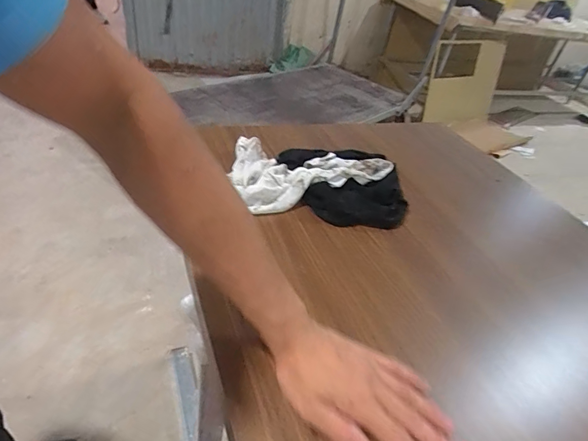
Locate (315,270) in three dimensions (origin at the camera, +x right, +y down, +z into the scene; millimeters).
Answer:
(29, 67, 508)

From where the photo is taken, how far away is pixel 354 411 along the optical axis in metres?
0.33

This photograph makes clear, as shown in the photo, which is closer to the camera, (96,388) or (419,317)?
(419,317)

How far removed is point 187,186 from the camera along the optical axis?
0.30 meters

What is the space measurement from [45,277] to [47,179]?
788mm

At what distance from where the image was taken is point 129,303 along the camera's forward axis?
142.5 cm

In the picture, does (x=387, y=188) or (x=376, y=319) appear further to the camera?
(x=387, y=188)

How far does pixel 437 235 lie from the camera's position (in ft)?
2.02

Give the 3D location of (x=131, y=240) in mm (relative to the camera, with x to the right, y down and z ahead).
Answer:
(-744, 89, 1741)

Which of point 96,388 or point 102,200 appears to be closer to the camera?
point 96,388

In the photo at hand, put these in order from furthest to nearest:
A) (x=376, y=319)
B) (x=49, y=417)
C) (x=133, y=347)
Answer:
(x=133, y=347)
(x=49, y=417)
(x=376, y=319)

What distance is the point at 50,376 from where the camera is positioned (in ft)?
3.91

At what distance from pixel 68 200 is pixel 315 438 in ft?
6.71

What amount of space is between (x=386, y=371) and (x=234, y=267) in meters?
0.18

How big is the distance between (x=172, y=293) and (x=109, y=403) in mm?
478

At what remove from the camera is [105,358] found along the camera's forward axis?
126.1cm

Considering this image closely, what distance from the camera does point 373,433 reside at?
33.2 cm

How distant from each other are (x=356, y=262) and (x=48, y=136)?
7.048 feet

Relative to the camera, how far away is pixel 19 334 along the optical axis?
4.201 feet

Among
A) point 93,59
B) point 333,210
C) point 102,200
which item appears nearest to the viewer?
point 93,59

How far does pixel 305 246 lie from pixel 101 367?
3.408 feet

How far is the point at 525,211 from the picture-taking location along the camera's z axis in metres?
0.68

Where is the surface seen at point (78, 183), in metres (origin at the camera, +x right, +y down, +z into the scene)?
(-1.146, -0.196, 2.031)
